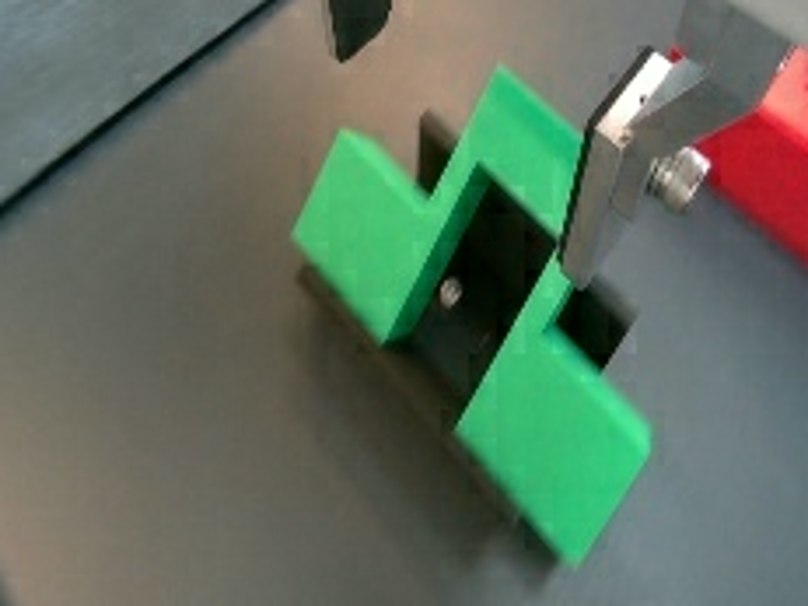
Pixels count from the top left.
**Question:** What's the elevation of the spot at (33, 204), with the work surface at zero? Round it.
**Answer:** It's 0 cm up.

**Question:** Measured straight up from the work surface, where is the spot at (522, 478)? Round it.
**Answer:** It's 4 cm up.

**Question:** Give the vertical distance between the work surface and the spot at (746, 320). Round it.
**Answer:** It's 0 cm up.

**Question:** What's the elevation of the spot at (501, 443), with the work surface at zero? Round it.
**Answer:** It's 4 cm up.

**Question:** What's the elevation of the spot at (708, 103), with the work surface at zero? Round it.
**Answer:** It's 18 cm up.

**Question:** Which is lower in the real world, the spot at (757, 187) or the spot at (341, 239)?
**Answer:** The spot at (757, 187) is lower.

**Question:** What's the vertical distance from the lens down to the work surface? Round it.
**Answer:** It's 25 cm up.

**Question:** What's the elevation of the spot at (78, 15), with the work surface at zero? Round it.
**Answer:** Its height is 4 cm.

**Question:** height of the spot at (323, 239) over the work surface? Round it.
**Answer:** Its height is 4 cm.

